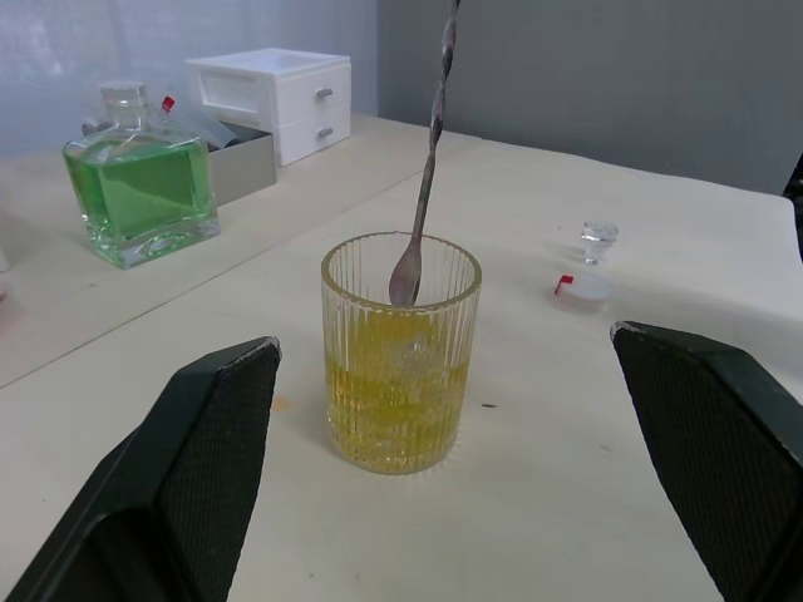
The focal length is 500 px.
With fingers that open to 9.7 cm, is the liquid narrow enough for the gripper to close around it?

yes

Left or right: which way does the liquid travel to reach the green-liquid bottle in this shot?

left

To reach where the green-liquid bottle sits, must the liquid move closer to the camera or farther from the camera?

farther

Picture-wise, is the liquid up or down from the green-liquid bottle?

down

